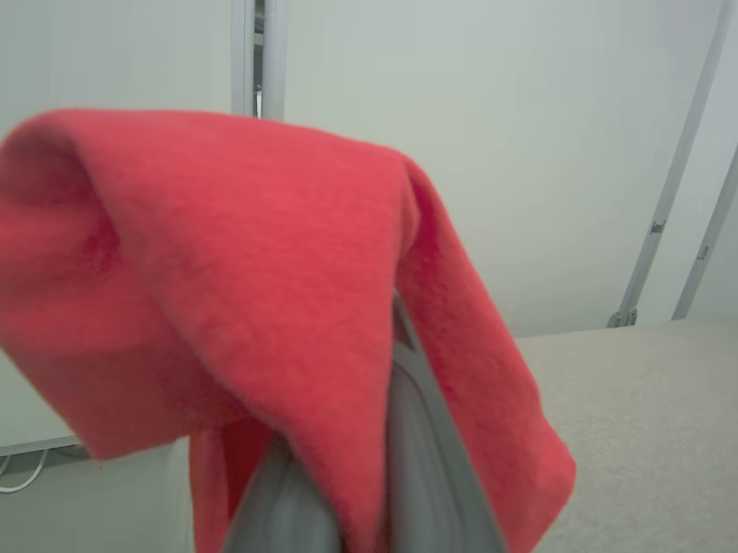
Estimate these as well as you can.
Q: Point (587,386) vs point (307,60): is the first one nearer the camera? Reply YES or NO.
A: YES.
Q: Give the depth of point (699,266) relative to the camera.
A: 1044 millimeters.
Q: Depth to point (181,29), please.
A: 504 millimeters.
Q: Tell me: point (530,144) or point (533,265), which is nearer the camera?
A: Point (530,144).
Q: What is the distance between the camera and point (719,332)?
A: 666 millimeters.
